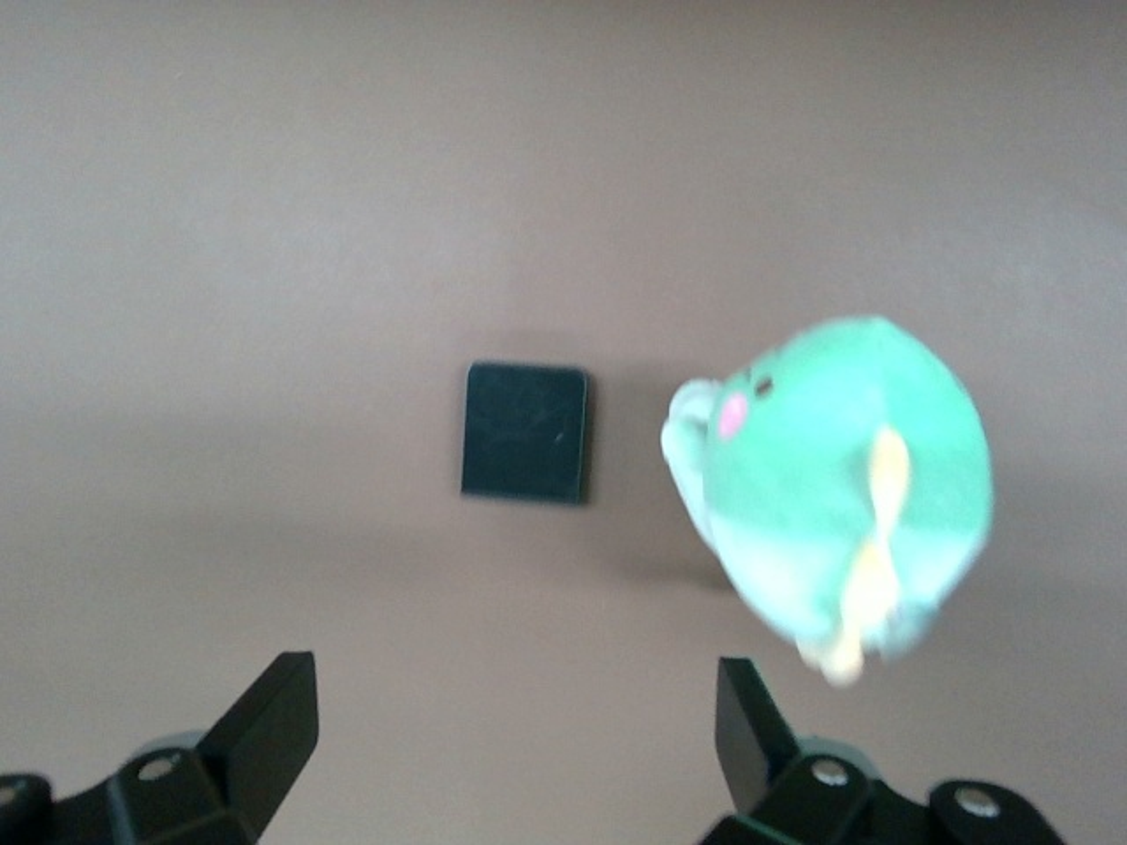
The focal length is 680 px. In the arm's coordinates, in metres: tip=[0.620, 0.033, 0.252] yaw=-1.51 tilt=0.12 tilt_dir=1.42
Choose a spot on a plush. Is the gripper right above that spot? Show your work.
Plush: at (832, 467)
Spot straight below the gripper: (593, 485)
Error right in the picture ≈ 0.092 m
Error up in the picture ≈ 0.039 m
Picture right, in the arm's axes = (cos(yaw), sin(yaw)) = (cos(-1.51), sin(-1.51)) = (0.061, -0.998)
Picture up, in the arm's axes = (-sin(yaw), cos(yaw)) = (0.998, 0.061)
Move = error right × picture right + error up × picture up = 0.092 × (0.061, -0.998) + 0.039 × (0.998, 0.061) = (0.045, -0.089) m
New position = tip + move = (0.620, 0.033) + (0.045, -0.089) = (0.665, -0.056) m
Length of the move = √(0.045² + (-0.089)²) = 0.100 m
Lined up (within 0.02 m)? 0.100 ≥ 0.02, so no
